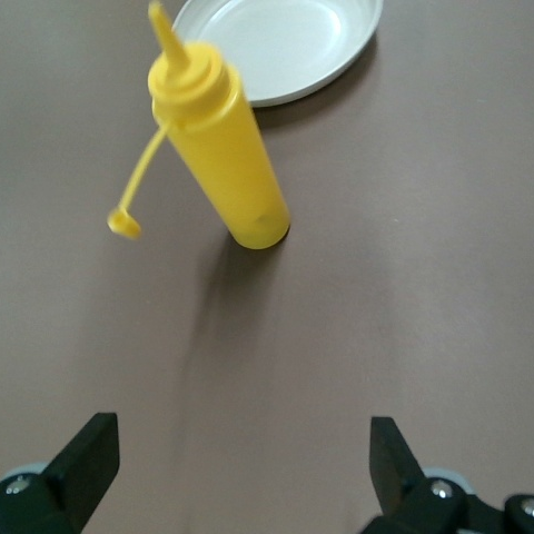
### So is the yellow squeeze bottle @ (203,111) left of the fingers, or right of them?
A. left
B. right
A

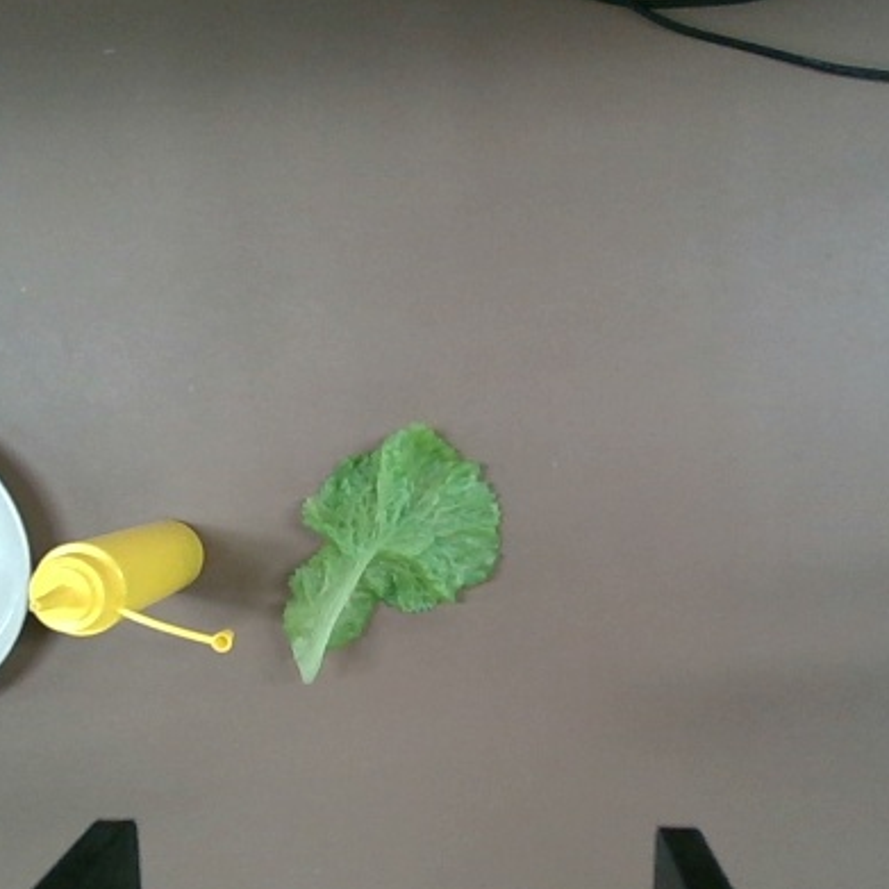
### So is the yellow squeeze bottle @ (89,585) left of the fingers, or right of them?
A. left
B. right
A

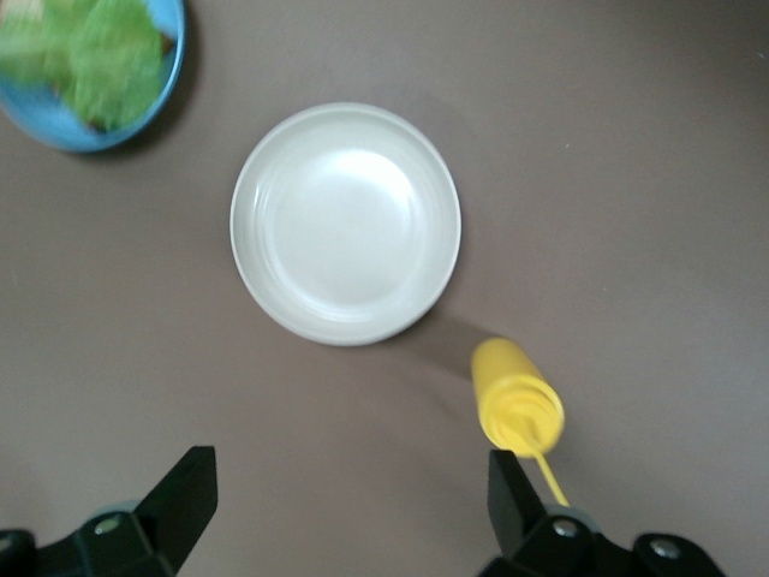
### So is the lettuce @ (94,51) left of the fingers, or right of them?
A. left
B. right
A

